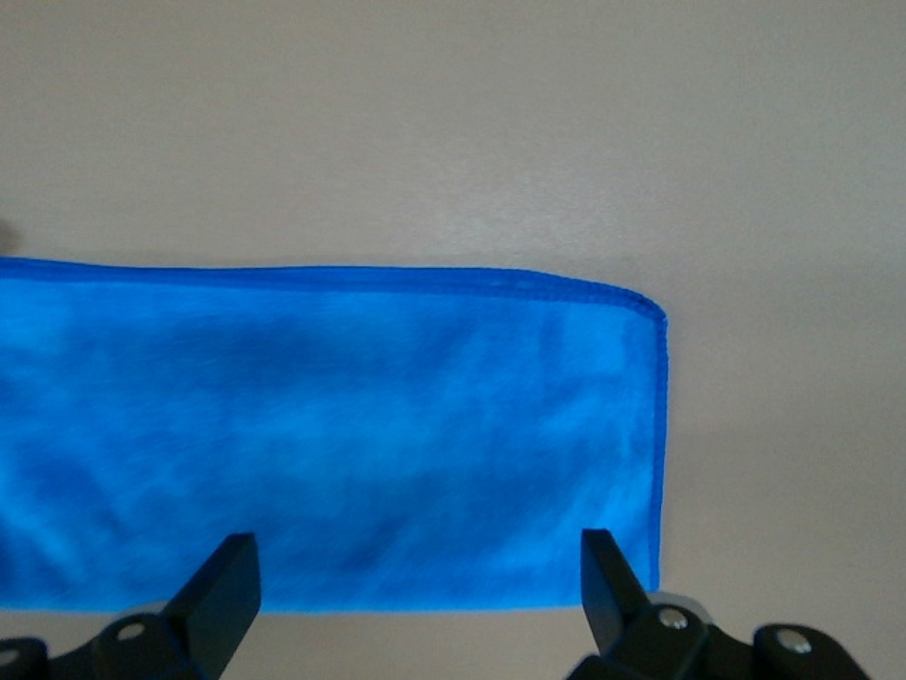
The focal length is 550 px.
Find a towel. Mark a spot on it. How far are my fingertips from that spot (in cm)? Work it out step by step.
Where the fingertips would meet: pixel (420, 541), depth ~ 16.4 cm
Towel: pixel (416, 432), depth ~ 23.5 cm
Ahead = object depth - fingertip depth = 23.5 - 16.4 = 7.1 cm
Right of the fingertips ~ -0.6 cm
Down from the fingertips ~ -2.1 cm
Straight-line distance = sqrt(ahead**2 + right**2 + down**2) = sqrt(7.1**2 + (-0.6)**2 + (-2.1)**2) = 7.4 cm
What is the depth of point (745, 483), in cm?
25.1
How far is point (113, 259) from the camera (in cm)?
21.9
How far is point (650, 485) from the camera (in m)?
0.246
